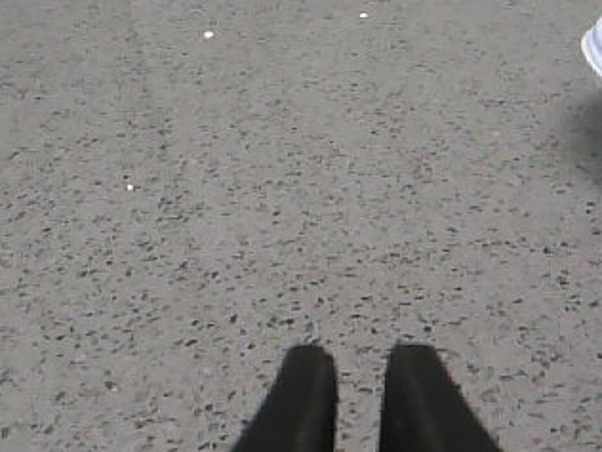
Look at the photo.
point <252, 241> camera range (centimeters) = 29
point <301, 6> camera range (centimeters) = 45
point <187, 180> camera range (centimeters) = 32
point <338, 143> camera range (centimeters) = 33
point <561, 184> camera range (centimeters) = 29
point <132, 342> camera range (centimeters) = 25
